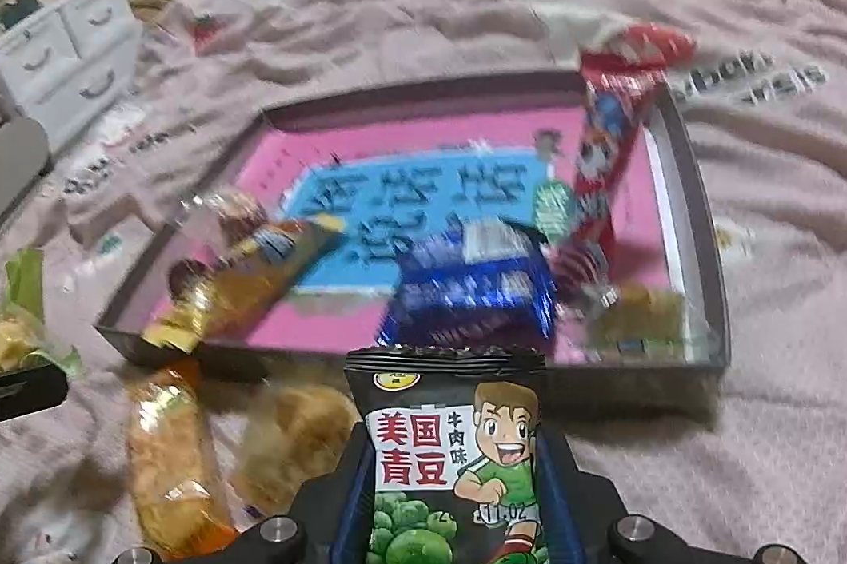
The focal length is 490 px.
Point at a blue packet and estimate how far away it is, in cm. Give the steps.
Pixel: (475, 281)
Edges: (399, 281), (553, 284)
Apparent span = √((553 − 399)² + (284 − 281)²) = 154 px
True span ≈ 6.2 cm
Depth = focal length × true span / apparent span = 490 × 6.2 / 154 = 19.7 cm
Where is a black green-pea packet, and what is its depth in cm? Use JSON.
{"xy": [457, 552], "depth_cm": 9.2}
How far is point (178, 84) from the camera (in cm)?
53.9
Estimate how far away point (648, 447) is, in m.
0.16
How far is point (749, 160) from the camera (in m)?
0.24
